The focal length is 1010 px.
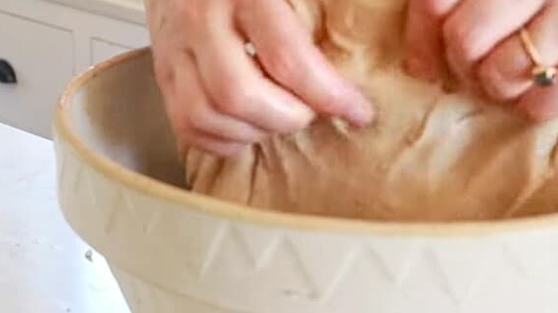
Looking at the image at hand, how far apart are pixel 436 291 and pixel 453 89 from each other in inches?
3.8

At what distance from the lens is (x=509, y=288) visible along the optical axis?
13.2 inches

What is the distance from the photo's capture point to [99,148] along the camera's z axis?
47cm

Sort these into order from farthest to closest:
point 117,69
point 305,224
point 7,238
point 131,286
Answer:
point 7,238, point 117,69, point 131,286, point 305,224

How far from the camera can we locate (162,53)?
42 centimetres

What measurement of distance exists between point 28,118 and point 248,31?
1353mm

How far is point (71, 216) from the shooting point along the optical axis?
1.31 ft

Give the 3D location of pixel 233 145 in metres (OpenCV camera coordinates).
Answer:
(-0.02, 0.00, 0.41)

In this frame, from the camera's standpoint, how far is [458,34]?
1.16 feet

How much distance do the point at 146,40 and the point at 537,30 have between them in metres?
1.11

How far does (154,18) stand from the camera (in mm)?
439

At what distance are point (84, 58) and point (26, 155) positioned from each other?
0.84m

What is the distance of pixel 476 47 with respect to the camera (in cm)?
35

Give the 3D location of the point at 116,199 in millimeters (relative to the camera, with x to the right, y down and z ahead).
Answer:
(-59, 15, 365)

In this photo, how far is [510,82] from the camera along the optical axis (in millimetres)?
364

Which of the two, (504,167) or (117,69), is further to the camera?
(117,69)

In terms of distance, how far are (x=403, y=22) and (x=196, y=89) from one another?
84 mm

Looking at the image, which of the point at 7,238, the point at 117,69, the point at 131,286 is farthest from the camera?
the point at 7,238

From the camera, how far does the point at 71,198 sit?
394mm

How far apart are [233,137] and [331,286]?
0.09 metres

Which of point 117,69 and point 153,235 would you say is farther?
point 117,69

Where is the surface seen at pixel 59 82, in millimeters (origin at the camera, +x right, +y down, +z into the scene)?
(-345, -116, 1584)

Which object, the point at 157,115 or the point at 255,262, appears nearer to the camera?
the point at 255,262
